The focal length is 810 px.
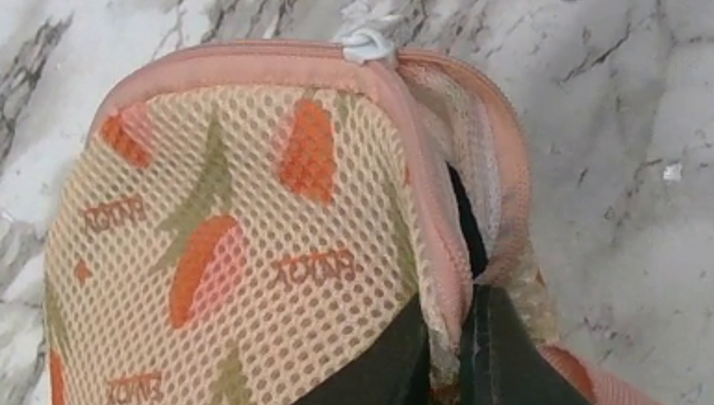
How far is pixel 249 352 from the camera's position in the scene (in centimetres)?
17.6

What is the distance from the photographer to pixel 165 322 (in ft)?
0.637

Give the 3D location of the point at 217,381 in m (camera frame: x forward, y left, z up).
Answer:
(0.180, 0.029, -0.038)

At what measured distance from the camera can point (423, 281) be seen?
130 mm

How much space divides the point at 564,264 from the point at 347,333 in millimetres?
99

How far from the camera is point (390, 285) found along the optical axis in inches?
6.14

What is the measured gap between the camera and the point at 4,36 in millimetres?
337

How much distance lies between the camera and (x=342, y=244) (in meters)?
0.164

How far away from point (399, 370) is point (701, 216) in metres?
0.159

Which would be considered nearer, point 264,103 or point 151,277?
point 264,103

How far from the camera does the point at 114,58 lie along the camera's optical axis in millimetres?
316

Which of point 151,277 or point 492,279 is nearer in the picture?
point 492,279

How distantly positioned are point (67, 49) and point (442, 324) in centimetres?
24.9

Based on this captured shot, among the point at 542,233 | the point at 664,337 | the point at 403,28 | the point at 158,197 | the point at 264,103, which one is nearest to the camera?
the point at 264,103

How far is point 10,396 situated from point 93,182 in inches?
4.75

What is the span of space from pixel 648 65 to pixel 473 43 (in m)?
0.058

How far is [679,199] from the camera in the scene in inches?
9.02

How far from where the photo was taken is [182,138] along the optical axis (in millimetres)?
190

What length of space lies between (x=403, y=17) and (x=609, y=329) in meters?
0.126

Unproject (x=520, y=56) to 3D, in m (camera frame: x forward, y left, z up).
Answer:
(0.259, -0.054, 0.048)

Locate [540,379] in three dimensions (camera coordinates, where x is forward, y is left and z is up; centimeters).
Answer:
(9.4, -2.2, -2.1)

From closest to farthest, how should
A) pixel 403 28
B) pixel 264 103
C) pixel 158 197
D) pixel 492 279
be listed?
pixel 492 279, pixel 264 103, pixel 158 197, pixel 403 28

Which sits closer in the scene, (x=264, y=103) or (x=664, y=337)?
(x=264, y=103)
